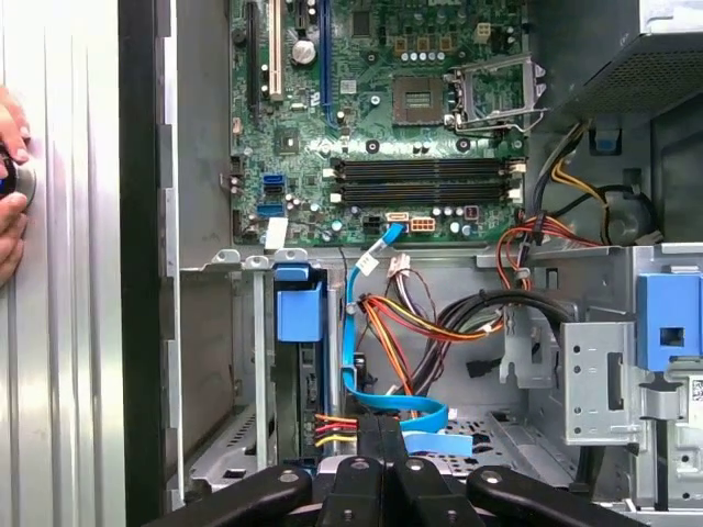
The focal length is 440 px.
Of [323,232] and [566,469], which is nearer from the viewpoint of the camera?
[566,469]

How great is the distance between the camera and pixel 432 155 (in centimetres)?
36.1

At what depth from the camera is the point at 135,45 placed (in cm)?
21.1

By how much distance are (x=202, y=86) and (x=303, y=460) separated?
264 mm

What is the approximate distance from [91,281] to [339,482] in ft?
1.236

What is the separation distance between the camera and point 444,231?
14.16 inches

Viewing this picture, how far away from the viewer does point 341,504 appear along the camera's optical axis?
0.296 ft

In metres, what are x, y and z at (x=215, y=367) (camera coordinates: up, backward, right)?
(-0.075, -0.332, -0.104)

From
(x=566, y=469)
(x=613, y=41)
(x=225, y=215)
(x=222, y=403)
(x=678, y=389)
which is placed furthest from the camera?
(x=225, y=215)

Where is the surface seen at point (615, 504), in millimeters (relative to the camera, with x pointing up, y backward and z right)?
(-120, -219, 134)

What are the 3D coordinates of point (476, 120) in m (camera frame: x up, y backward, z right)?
(0.119, -0.347, 0.100)

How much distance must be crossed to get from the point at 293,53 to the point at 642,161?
0.306m

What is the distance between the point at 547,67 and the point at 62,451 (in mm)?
529

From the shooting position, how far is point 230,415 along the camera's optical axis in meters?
0.355

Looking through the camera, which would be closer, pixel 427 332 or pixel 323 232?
pixel 427 332

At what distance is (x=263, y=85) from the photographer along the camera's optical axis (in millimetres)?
363

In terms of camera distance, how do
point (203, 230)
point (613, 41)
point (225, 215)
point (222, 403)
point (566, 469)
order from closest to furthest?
point (613, 41) < point (566, 469) < point (203, 230) < point (222, 403) < point (225, 215)

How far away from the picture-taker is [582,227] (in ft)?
1.190

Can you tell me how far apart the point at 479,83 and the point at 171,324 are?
0.302 metres

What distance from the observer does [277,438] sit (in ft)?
0.751

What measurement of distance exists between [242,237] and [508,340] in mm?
225

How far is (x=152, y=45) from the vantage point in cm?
21.1

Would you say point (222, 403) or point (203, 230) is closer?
point (203, 230)
